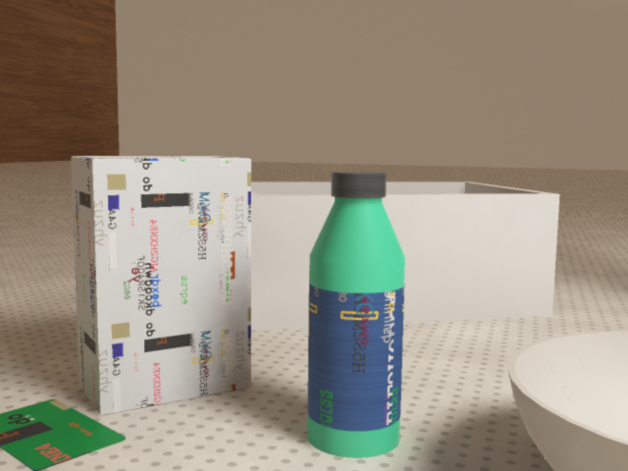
Q: Which one is less deep in the scene, the box at (162, 278) or the bottle at (355, 323)?
A: bottle
Q: What depth does the camera see the spot at (25, 463) at (m)? Leave out the unit.
A: 0.355
Q: From the camera, how far is the spot at (605, 309) (m)? Leave out the unit.
A: 0.706
Q: How far is the spot at (77, 291) from where the picture was taken (m)? Leave out the unit.
A: 0.458
